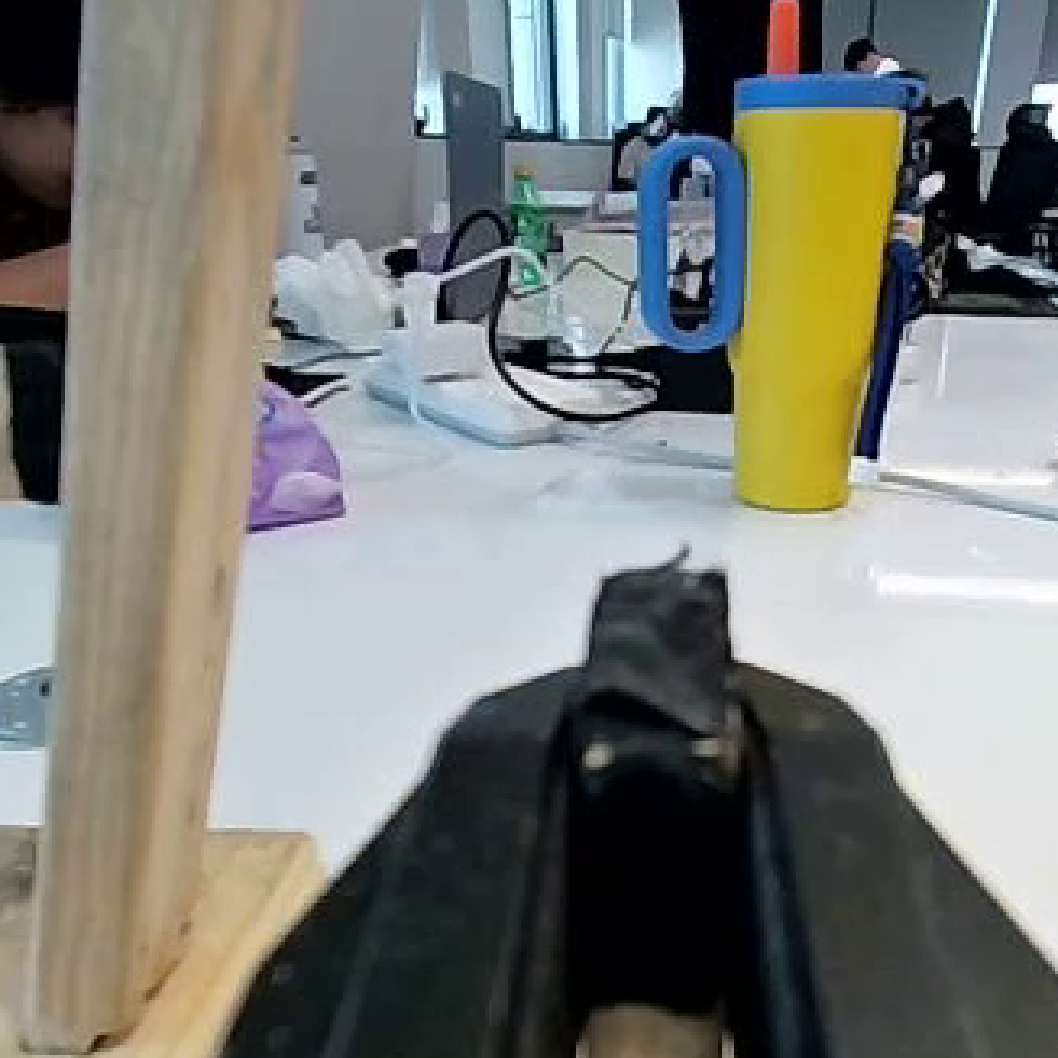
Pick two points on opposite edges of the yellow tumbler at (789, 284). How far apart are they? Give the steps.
Actual span ~ 12.1 cm
Edge pixels: (640, 257), (879, 301)
Apparent span = sqrt((879 - 640)**2 + (301 - 257)**2) = 243 px
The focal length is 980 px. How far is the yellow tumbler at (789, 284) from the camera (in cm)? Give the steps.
Depth = focal length * actual span / apparent span = 980 * 12.1 / 243 = 48.8 cm
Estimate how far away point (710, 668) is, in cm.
8.1
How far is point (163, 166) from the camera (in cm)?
12.7
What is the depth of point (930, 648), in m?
0.335
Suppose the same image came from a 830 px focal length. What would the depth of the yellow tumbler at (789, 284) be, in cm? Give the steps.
Depth = focal length * actual span / apparent span = 830 * 12.1 / 243 = 41.3 cm
